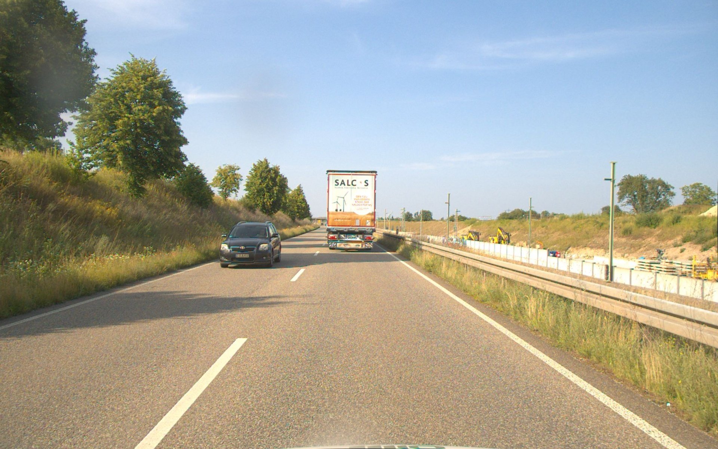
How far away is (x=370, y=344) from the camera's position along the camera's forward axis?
778 centimetres

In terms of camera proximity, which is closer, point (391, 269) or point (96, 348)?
point (96, 348)

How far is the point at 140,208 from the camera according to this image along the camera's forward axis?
2907cm

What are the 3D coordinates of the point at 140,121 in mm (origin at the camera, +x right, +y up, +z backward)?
(-12056, 5099, -32454)

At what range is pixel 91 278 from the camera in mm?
13204

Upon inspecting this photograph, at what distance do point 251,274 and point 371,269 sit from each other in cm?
401

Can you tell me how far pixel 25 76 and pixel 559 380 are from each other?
18576mm

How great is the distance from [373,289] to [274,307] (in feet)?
12.1

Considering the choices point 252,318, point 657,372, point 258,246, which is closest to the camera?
point 657,372

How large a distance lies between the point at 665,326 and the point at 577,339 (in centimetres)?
131

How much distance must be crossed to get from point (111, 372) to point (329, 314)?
14.9ft

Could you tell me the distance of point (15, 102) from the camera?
19129 millimetres

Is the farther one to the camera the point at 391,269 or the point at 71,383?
the point at 391,269

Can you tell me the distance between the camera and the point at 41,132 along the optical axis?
2232cm

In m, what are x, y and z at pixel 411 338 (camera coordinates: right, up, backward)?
(0.63, -1.52, -8.20)

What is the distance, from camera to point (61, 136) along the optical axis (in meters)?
22.5

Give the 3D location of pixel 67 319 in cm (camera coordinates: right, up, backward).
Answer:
(-482, -153, -979)

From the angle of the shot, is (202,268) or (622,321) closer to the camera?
(622,321)

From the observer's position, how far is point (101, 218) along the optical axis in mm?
24298

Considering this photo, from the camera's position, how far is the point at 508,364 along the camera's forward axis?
6.75 meters

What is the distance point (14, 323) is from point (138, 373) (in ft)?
14.9

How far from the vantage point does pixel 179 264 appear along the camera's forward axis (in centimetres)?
1981

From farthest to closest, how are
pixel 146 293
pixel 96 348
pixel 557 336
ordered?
pixel 146 293
pixel 557 336
pixel 96 348
